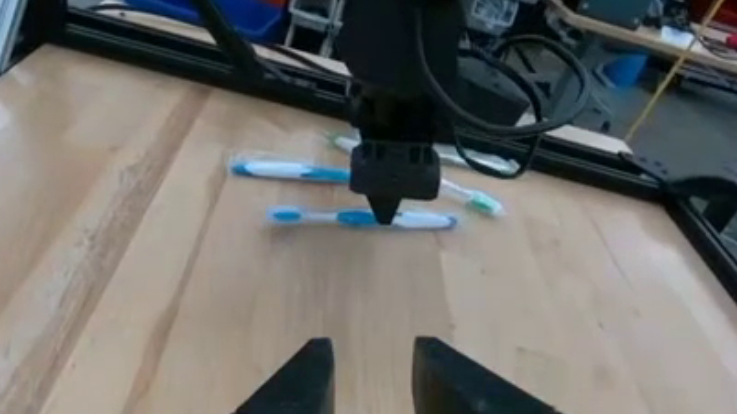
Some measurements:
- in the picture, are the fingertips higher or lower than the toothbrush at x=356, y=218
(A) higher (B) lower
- (B)
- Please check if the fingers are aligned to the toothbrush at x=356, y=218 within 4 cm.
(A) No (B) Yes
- (A)
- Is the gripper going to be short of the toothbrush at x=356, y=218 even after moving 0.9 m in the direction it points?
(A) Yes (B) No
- (B)
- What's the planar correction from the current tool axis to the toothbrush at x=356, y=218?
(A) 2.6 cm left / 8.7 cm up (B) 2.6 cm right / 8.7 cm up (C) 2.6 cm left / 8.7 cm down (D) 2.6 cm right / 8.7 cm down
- (D)
